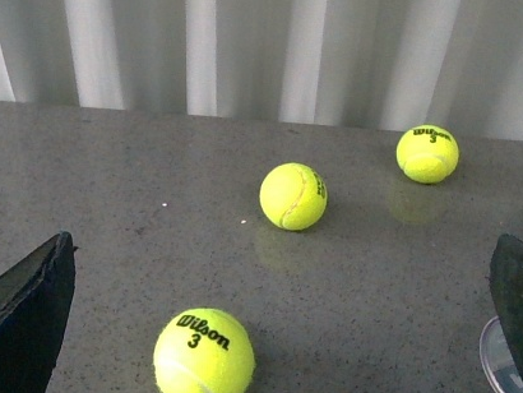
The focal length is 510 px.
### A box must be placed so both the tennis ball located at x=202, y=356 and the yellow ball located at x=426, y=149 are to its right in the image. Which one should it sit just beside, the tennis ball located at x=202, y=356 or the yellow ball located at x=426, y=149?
the tennis ball

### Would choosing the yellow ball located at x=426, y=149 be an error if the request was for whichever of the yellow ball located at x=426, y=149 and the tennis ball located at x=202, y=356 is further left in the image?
yes

